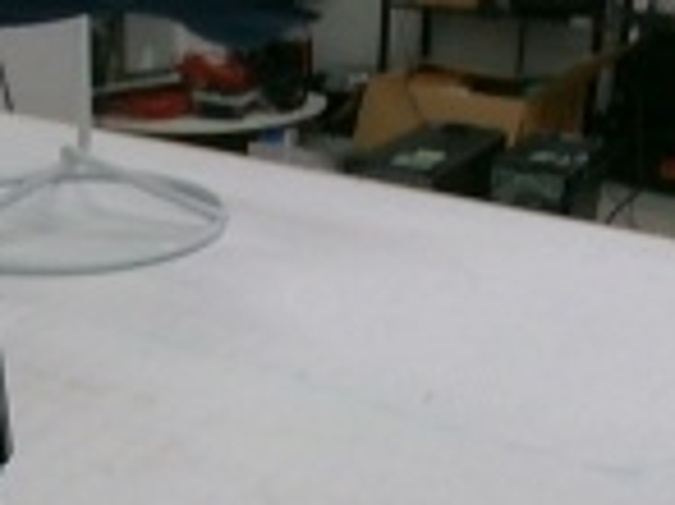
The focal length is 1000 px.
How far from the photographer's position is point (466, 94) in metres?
2.735

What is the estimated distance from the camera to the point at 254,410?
27.7 centimetres

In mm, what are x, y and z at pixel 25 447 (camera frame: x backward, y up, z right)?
(-252, -50, -80)

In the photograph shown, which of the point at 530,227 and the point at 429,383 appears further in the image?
the point at 530,227

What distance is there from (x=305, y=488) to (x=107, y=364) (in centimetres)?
8.7

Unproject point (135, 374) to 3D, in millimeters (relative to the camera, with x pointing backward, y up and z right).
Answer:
(-293, -36, -60)

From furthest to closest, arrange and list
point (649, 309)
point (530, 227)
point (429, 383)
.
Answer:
point (530, 227)
point (649, 309)
point (429, 383)

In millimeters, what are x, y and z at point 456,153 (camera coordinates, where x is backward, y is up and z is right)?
(-1803, 177, 211)

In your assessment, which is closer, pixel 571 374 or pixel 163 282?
pixel 571 374

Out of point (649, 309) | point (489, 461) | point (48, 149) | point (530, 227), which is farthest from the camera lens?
point (48, 149)

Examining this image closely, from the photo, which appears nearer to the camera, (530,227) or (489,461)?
(489,461)

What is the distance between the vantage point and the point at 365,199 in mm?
472

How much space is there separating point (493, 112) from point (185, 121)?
1.005 m

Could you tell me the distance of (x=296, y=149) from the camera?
3.226m

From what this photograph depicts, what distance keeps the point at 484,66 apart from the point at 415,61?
0.948ft

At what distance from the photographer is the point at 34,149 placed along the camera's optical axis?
544 mm

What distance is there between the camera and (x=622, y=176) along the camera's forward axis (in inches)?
115.95

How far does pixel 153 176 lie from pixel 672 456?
30.1 centimetres

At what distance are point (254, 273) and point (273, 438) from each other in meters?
0.121

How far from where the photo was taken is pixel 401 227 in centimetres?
43.4

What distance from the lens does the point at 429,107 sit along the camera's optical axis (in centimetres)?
277.1

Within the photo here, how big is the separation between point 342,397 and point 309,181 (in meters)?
0.230

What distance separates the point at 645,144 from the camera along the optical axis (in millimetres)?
2883
